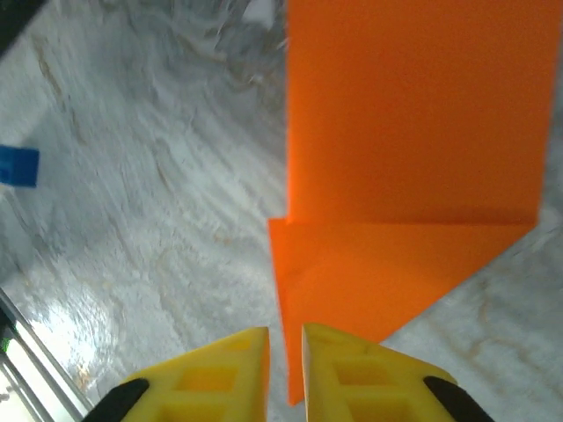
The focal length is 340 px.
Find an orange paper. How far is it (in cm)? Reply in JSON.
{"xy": [413, 132], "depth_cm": 14.3}
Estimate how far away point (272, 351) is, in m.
0.181
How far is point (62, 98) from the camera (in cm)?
26.9
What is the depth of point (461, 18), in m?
0.134
